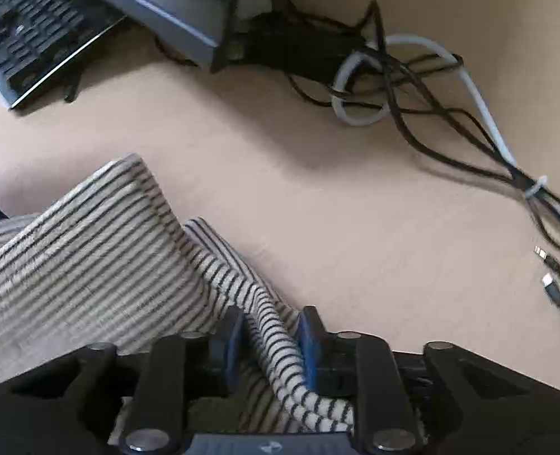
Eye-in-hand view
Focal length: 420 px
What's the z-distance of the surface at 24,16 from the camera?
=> 33.7 cm
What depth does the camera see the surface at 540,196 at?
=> 29.9 cm
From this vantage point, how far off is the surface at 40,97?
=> 32.0 cm
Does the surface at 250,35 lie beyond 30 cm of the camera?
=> yes
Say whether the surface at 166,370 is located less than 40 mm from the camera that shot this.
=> no
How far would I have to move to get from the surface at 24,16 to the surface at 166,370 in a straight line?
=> 43.2 cm
